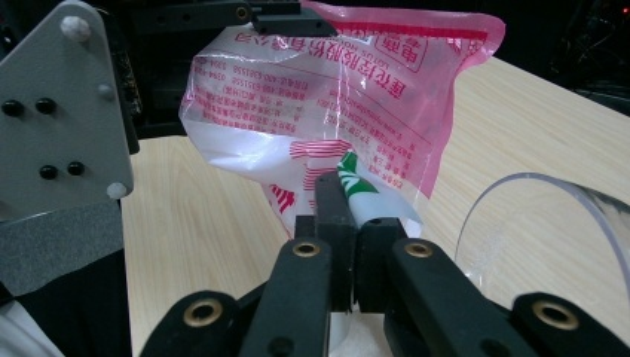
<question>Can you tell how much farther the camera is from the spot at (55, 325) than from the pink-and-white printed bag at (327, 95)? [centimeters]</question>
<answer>17.7 centimeters</answer>
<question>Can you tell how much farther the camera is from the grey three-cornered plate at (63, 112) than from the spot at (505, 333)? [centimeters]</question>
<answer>3.7 centimeters</answer>
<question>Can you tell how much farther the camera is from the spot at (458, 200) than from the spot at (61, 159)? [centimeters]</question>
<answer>23.3 centimeters</answer>
